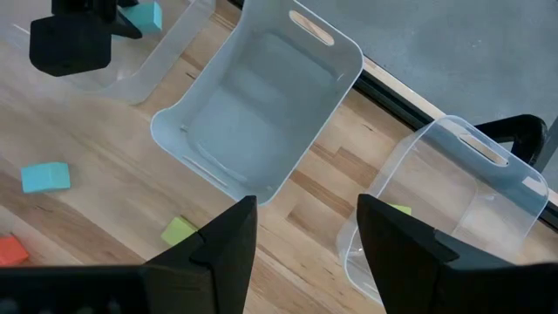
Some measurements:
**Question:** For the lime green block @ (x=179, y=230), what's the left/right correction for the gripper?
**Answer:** Left by 13.7 cm.

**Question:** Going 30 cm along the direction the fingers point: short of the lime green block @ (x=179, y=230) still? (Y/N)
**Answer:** N.

